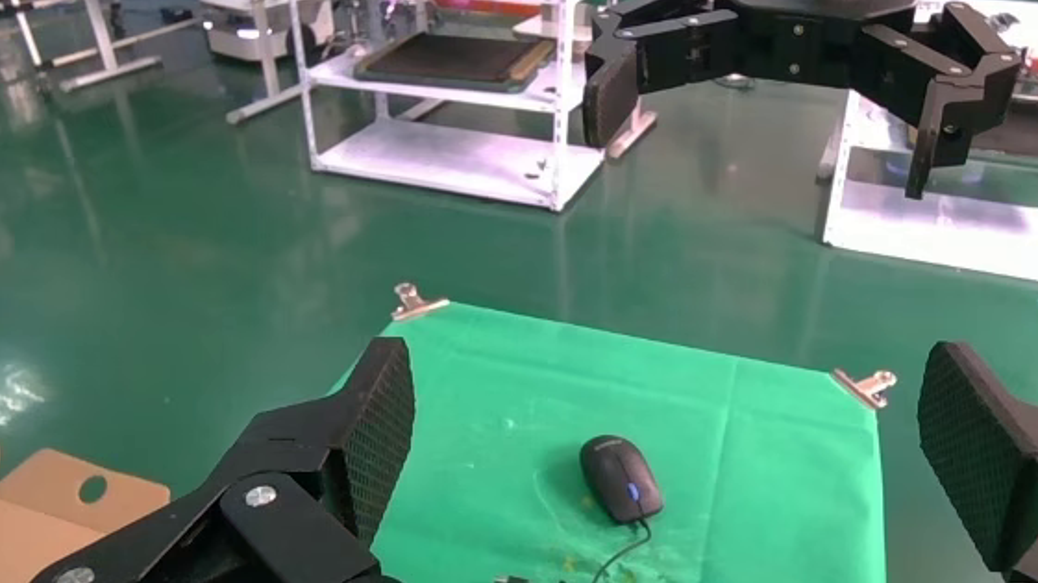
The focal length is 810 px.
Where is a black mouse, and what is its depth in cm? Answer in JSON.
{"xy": [622, 476], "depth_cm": 71.8}
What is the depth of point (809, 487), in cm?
76.2
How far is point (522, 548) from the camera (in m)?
0.688
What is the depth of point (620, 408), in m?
0.845
